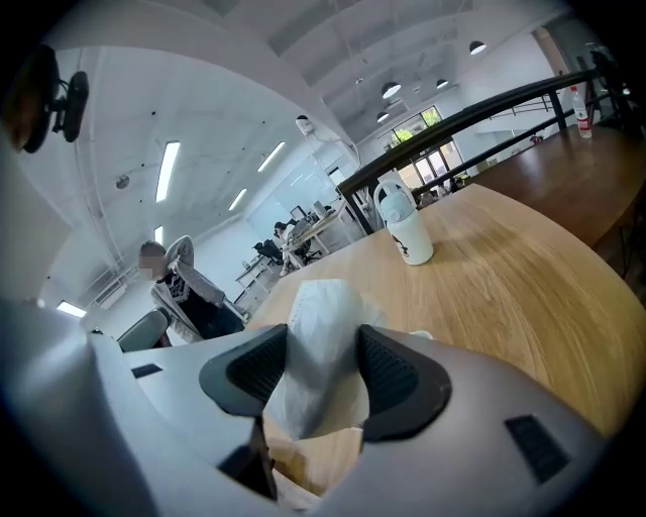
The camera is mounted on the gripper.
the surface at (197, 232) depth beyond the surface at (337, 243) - 114 centimeters
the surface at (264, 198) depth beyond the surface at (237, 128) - 281 centimeters
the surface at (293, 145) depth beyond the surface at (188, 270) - 372 centimeters
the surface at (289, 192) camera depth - 524 centimeters
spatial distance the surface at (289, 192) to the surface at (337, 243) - 313 centimeters
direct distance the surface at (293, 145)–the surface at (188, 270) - 535 centimeters
